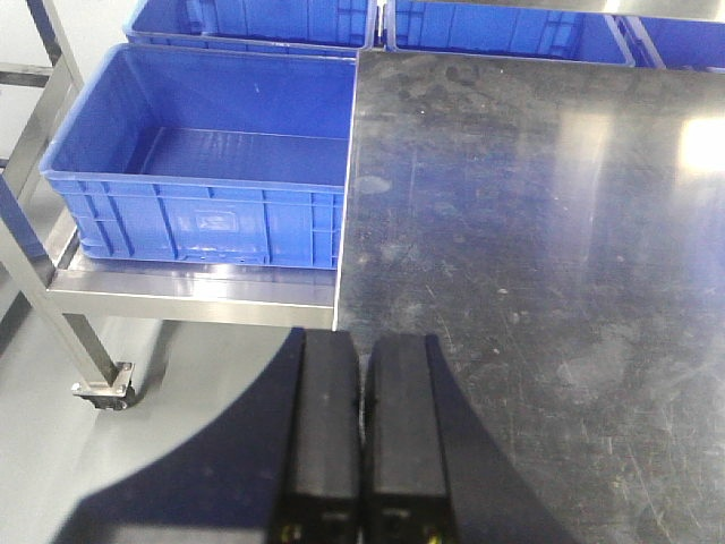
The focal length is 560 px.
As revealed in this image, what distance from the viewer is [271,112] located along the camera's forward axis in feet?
3.246

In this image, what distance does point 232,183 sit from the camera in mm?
686

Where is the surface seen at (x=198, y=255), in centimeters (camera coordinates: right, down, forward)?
(-21.3, 1.2, 79.2)

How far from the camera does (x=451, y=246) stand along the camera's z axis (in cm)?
34.2

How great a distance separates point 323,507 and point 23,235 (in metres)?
0.719

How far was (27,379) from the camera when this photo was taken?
1.099m

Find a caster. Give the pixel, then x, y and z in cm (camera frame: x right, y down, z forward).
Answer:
[108, 391], at (-42.4, 25.4, 99.1)

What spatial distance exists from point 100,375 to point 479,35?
0.977m

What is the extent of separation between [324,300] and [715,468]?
1.728 feet

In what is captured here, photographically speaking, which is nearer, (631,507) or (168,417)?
(631,507)

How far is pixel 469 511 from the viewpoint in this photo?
69 millimetres

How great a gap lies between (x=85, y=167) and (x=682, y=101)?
0.713 meters

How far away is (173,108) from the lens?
99.9cm

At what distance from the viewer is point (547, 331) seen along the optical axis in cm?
31.0

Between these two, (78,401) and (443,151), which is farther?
(78,401)

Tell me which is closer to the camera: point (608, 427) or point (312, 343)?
point (312, 343)

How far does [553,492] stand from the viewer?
0.271 m

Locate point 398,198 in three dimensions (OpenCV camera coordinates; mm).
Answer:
(32, -32, 369)
